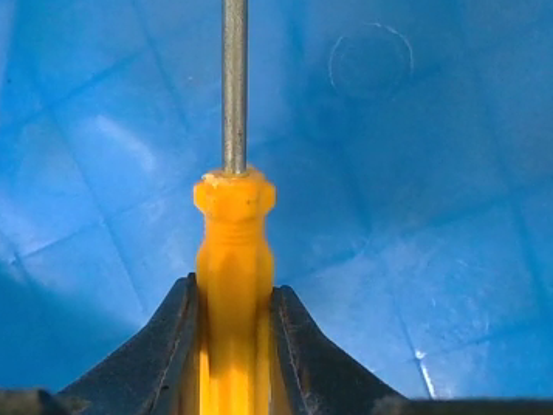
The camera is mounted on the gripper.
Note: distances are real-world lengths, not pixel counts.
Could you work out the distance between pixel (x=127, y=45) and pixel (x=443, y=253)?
Roughly 0.099 meters
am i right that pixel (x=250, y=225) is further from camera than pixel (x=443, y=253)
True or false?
False
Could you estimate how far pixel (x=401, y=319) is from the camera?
Roughly 0.169 meters
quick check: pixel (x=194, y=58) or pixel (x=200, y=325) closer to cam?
Pixel (x=200, y=325)
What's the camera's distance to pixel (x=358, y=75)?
Roughly 0.151 meters
